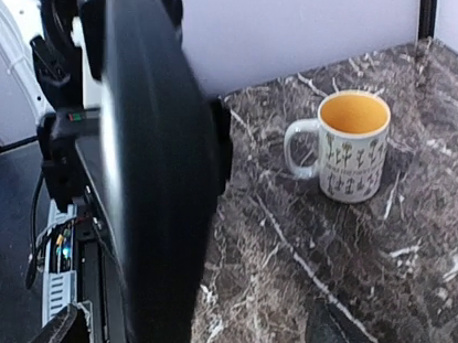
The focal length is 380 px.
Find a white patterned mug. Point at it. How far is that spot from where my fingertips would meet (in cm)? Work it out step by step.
Where the fingertips would meet: pixel (198, 326), depth: about 9.4 cm
White patterned mug: pixel (351, 145), depth: about 39.2 cm
Ahead = object depth - fingertip depth = 39.2 - 9.4 = 29.8 cm
Right of the fingertips: about 16.9 cm
Down from the fingertips: about -4.1 cm
Total distance = sqrt(ahead^2 + right^2 + down^2) = sqrt(29.8^2 + 16.9^2 + (-4.1)^2) = 34.5 cm
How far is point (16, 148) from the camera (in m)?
0.723
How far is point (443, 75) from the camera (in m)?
0.618
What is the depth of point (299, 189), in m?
0.500
